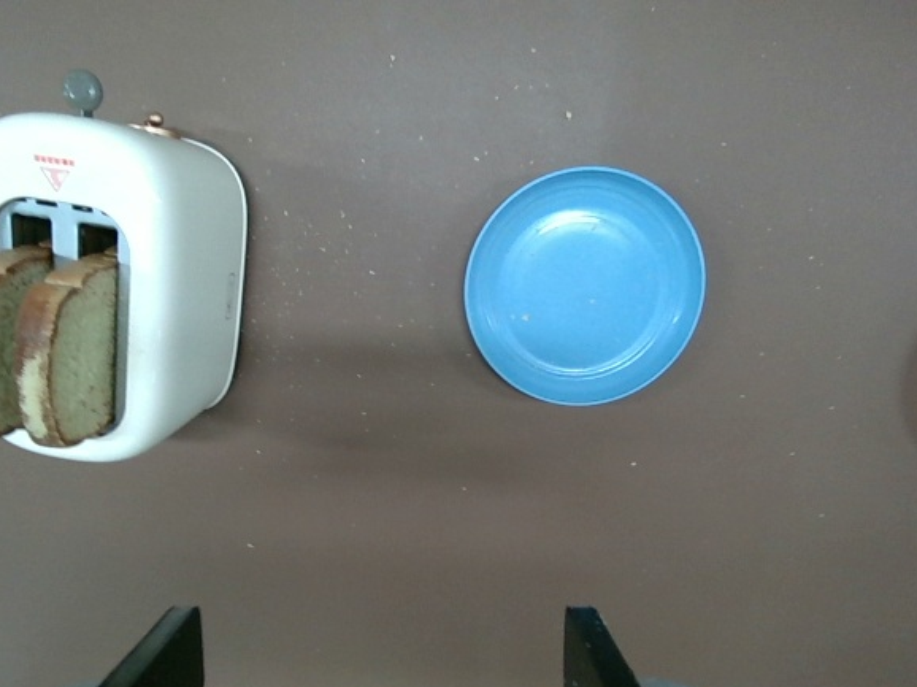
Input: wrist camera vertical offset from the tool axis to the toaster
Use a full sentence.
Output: Seen from the wrist camera, the toaster sits off the gripper axis vertically, at 109 millimetres up.
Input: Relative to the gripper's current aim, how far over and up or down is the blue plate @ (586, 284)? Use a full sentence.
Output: The sideways and vertical offset from the gripper's axis to the blue plate is 148 millimetres to the right and 118 millimetres up.
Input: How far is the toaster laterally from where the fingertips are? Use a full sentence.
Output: The side offset from the fingertips to the toaster works out to 149 millimetres to the left.
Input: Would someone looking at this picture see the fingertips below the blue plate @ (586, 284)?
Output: Yes.
